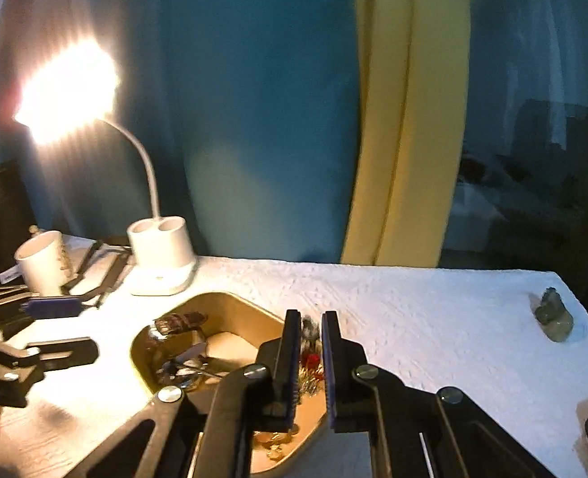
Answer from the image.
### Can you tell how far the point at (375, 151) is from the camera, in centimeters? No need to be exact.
Around 27 cm

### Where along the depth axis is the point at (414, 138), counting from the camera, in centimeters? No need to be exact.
Around 25 cm

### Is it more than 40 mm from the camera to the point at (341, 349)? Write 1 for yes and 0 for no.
1

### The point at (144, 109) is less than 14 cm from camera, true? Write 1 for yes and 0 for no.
0

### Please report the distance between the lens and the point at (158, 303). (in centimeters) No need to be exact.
Around 32 cm

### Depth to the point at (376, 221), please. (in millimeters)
Around 333 mm

